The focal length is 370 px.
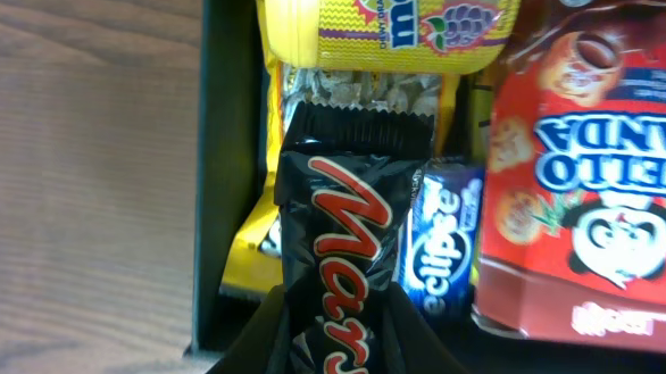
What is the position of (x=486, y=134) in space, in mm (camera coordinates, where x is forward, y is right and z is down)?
(166, 69, -24)

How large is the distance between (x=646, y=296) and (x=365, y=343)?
0.111 m

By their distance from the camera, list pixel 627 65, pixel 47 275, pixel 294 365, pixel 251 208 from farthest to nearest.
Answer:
pixel 47 275
pixel 251 208
pixel 627 65
pixel 294 365

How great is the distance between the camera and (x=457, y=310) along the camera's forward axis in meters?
0.169

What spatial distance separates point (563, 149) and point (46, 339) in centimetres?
31.5

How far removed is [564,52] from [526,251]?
0.070 meters

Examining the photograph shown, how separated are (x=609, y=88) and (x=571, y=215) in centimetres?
4.5

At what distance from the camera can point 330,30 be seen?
0.131 m

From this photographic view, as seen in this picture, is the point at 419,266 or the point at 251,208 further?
the point at 251,208

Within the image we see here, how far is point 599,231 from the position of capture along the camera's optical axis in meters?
0.125

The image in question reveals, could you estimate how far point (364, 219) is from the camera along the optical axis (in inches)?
2.85

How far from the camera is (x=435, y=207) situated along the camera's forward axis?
0.499ft

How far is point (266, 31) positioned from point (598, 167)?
127mm

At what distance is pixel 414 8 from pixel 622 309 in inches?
4.93

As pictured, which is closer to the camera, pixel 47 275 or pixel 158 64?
pixel 158 64

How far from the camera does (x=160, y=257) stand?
228mm

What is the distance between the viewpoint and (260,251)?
0.180m

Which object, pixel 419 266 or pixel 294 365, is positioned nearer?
pixel 294 365

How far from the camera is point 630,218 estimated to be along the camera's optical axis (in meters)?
0.124

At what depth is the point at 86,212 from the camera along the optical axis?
0.230 meters

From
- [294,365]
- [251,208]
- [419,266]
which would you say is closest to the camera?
[294,365]

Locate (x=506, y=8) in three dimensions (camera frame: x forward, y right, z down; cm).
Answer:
(13.0, 6.2, -6.4)

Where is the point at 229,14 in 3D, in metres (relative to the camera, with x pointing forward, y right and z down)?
(0.147, -0.042, -0.070)
